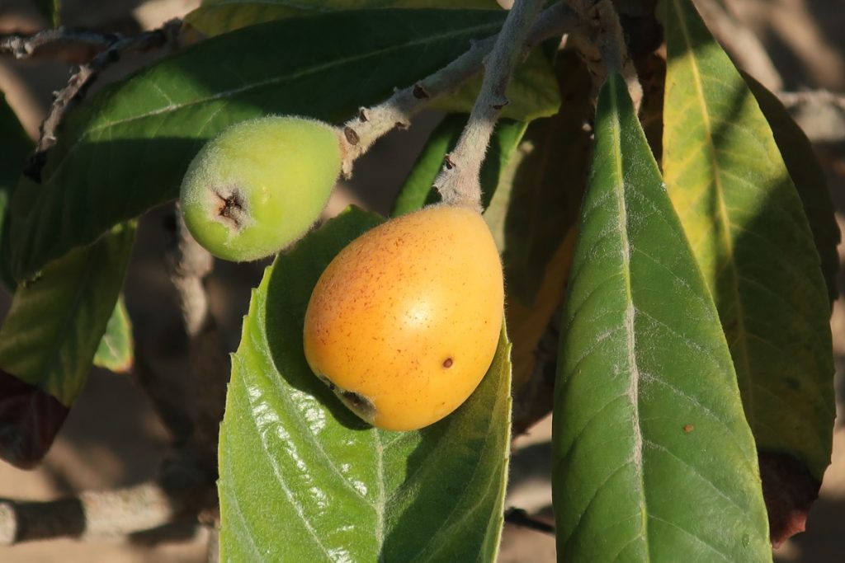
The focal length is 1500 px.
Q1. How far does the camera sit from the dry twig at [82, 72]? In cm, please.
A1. 35.1 cm.

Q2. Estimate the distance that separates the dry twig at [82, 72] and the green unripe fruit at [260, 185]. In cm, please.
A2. Close to 11.6 cm.

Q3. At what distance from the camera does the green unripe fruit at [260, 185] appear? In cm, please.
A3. 25.3 cm or so.

